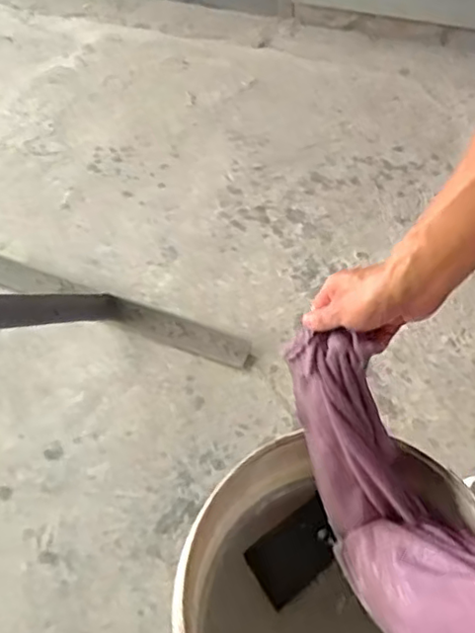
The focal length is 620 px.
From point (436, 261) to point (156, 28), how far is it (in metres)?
1.77

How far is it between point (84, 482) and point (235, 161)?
844 millimetres

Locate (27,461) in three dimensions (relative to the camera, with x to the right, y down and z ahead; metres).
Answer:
(-0.330, 0.223, 1.081)

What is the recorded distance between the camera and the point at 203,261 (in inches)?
52.53

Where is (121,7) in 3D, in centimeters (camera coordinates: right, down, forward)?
(-38.9, -103.3, 198.9)

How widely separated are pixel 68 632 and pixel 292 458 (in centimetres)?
43.8

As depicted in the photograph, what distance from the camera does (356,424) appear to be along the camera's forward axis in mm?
596

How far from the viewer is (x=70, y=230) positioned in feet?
4.54

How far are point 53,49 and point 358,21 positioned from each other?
94.3cm

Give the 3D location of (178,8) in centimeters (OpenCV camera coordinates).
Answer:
(-20.1, -102.4, 196.2)

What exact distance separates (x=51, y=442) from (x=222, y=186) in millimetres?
700

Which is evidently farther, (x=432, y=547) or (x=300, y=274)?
(x=300, y=274)

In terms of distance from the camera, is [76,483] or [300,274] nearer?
[76,483]

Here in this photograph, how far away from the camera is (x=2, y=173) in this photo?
152.7cm

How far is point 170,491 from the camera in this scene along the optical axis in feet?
3.38

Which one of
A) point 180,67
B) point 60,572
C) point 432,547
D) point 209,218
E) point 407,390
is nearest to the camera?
point 432,547

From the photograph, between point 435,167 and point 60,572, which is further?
point 435,167

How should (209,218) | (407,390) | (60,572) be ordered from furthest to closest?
(209,218), (407,390), (60,572)

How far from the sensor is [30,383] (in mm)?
1177

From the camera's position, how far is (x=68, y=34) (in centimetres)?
192.5

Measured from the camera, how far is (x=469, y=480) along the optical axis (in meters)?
0.99

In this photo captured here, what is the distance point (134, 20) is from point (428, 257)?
1841 mm

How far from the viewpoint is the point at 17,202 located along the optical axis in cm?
144.4
